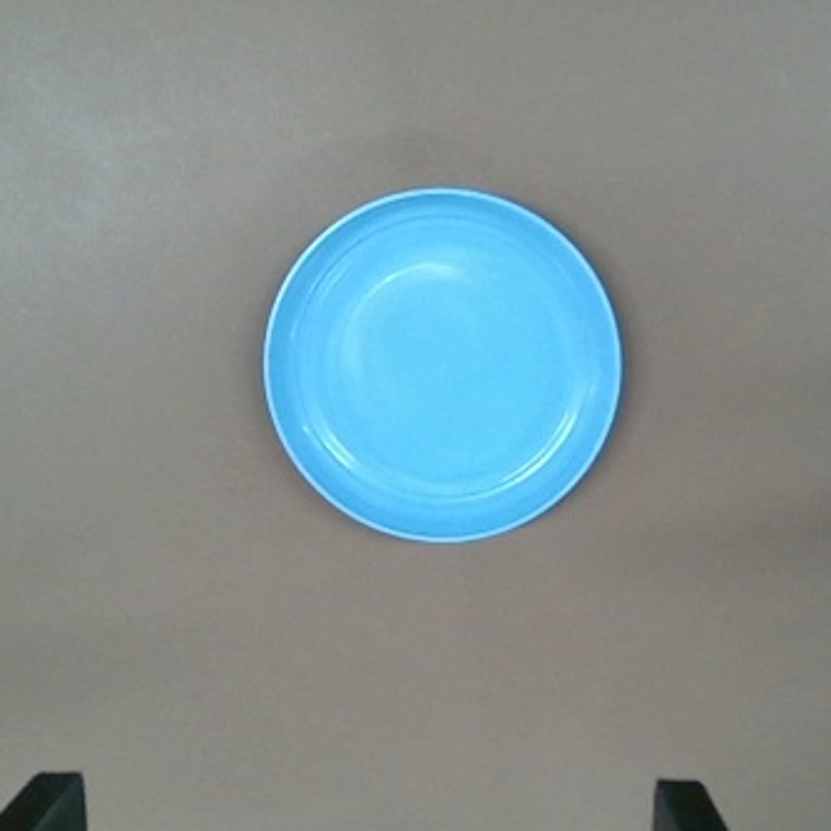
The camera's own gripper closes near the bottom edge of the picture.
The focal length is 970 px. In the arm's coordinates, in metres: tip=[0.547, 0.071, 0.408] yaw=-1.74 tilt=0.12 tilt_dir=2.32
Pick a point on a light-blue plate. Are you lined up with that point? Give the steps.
Light-blue plate: at (444, 362)
Spot straight below the gripper: (468, 402)
Gap right in the picture ≈ -0.014 m
Gap up in the picture ≈ 0.023 m
Picture right, in the arm's axes = (cos(yaw), sin(yaw)) = (cos(-1.74), sin(-1.74)) = (-0.168, -0.986)
Picture up, in the arm's axes = (-sin(yaw), cos(yaw)) = (0.986, -0.168)
Move = gap right × picture right + gap up × picture up = -0.014 × (-0.168, -0.986) + 0.023 × (0.986, -0.168) = (0.025, 0.010) m
New position = tip + move = (0.547, 0.071) + (0.025, 0.010) = (0.572, 0.081) m
Distance to move = √(0.025² + 0.010²) = 0.027 m
Lined up (within 0.02 m)? 0.027 ≥ 0.02, so no
